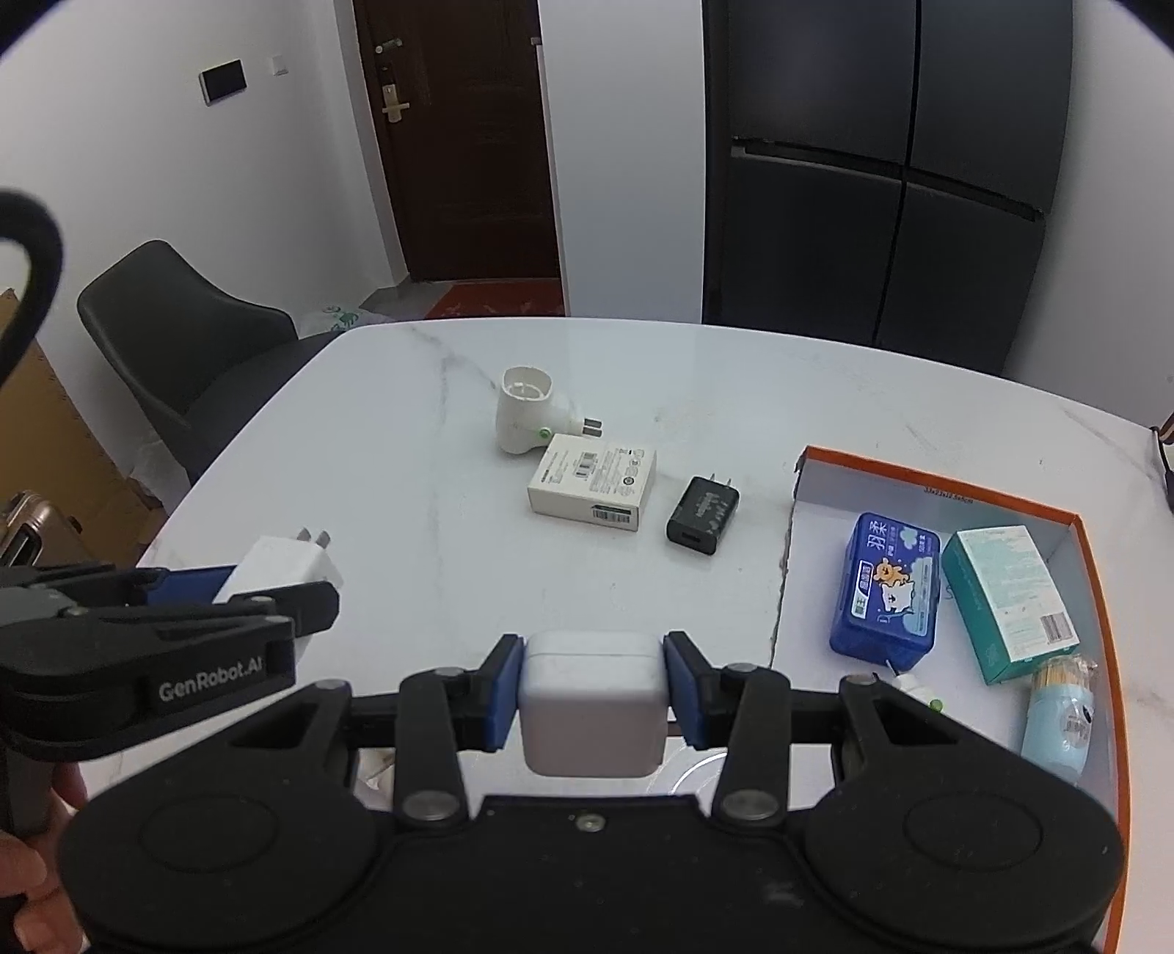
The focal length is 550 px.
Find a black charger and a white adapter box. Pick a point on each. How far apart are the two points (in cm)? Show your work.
Black charger: pixel (706, 505), depth ≈ 34.8 cm
White adapter box: pixel (585, 478), depth ≈ 36.4 cm
Offset in the image plane ≈ 8.0 cm
Depth offset = 36.4 − 34.8 = 1.6 cm
Total distance = √(offset in the image plane² + depth offset²) = √(8.0² + 1.6²) = 8.2 cm
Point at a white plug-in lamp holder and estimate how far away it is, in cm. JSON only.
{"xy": [536, 412], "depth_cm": 38.5}
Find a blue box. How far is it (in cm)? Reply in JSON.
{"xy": [886, 610], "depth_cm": 26.9}
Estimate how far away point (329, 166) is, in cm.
166.7
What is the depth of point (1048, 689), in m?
0.220
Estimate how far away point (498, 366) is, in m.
0.514
